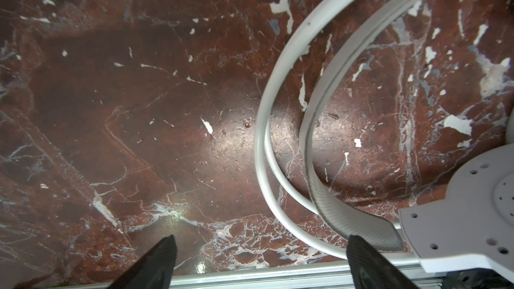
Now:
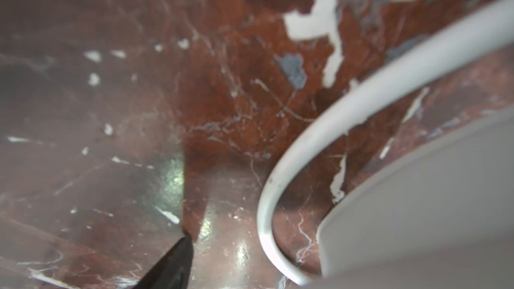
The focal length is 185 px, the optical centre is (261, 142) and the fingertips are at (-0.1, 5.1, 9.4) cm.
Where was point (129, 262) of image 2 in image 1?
[170, 181]
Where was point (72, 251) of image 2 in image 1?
[134, 168]
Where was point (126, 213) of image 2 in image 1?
[182, 124]
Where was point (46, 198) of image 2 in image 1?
[140, 111]
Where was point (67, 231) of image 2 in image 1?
[140, 143]
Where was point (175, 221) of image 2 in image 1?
[210, 131]
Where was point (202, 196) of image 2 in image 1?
[229, 107]
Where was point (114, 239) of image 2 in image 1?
[166, 152]
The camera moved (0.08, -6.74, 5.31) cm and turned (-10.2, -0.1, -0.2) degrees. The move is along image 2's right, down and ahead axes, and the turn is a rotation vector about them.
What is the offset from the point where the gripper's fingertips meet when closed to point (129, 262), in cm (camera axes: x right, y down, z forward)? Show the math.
In image 1: (170, 181)
Lens distortion: small
Corrected for the turn = (170, 181) rotated by (10.2, 0.1, 0.2) degrees = (172, 147)
Shift in y = 147 - 262 = -115 px
Pixels from centre = 147 - 142 = 5 px
Depth = (focal length * move down - pixels from centre * move ahead) / shift = (185 * (-6.74) - 5 * 5.31) / (-115) = (-1246.9 - 26.55) / (-115) = -1273.45 / (-115) = 11.1 cm
Right of the camera: about -7.9 cm
Down from the camera: about 6.7 cm
Offset = (right, down, depth) - fingertips = (-7.9, 6.7, 11.1) - (-0.1, 5.1, 9.4) = (-7.8, 1.6, 1.7) cm
Would closing now pinch that exact spot? no
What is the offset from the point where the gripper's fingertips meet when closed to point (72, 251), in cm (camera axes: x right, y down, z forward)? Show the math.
In image 1: (134, 168)
Lens distortion: small
Corrected for the turn = (134, 168) rotated by (10.2, 0.1, 0.2) degrees = (136, 134)
Shift in y = 134 - 251 = -117 px
Pixels from centre = 134 - 142 = -8 px
Depth = (focal length * move down - pixels from centre * move ahead) / shift = (185 * (-6.74) - (-8) * 5.31) / (-117) = (-1246.9 - (-42.48)) / (-117) = -1204.42 / (-117) = 10.3 cm
Right of the camera: about -10.5 cm
Down from the camera: about 5.7 cm
Offset = (right, down, depth) - fingertips = (-10.5, 5.7, 10.3) - (-0.1, 5.1, 9.4) = (-10.4, 0.6, 0.9) cm
Would closing now pinch that exact spot? no
